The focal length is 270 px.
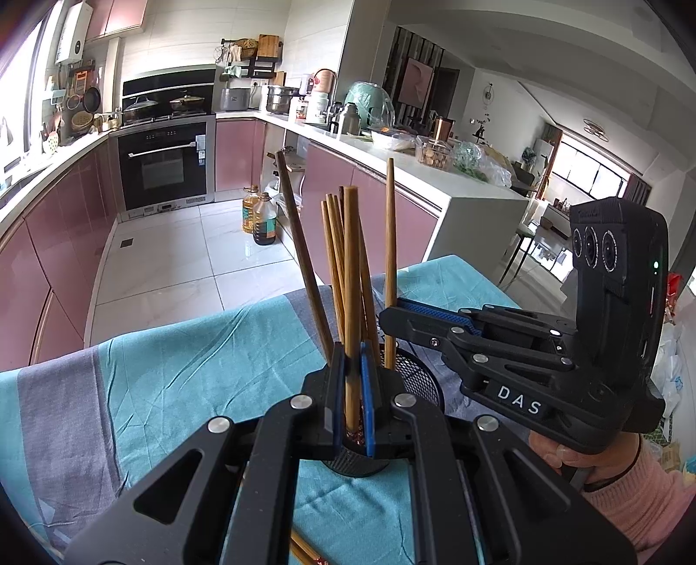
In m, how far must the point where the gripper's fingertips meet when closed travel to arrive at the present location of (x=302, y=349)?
0.20

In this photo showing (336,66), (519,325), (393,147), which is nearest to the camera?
(519,325)

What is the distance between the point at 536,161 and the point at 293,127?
657.3cm

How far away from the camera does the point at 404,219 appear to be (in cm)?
76.7

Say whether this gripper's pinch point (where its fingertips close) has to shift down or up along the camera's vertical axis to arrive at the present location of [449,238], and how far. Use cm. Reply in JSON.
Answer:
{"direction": "up", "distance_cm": 15.6}

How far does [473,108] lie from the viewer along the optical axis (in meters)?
3.55

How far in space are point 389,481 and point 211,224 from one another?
80.56 inches

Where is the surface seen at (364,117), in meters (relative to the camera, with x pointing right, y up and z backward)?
(0.080, 0.963, -1.366)

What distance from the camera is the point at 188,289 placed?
1.29 m

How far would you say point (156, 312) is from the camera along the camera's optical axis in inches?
44.01

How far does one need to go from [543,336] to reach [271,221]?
175.1 cm

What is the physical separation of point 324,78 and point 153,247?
1591 millimetres

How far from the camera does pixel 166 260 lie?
1.42 meters

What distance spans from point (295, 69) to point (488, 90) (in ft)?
12.18

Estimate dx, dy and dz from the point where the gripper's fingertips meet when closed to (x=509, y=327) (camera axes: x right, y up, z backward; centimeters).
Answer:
(10.1, 0.6, -1.7)

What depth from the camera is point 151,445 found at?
17.3 centimetres

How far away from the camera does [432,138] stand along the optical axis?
3.601 feet

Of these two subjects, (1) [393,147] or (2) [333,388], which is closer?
(2) [333,388]

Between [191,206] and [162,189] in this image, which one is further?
[191,206]

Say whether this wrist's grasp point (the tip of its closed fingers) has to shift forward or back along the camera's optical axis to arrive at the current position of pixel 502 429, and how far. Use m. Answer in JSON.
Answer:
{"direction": "back", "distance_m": 0.071}

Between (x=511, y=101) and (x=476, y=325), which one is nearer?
(x=476, y=325)

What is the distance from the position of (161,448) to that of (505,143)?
6359 mm

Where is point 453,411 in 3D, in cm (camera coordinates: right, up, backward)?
(12.5, -15.8, -28.0)

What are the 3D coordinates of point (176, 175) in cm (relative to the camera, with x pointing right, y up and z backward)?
(-142.6, 86.5, -173.5)

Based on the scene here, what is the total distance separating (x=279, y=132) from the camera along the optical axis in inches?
60.33

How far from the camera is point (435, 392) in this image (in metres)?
0.21

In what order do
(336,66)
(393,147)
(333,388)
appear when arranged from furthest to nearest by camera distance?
(336,66), (393,147), (333,388)
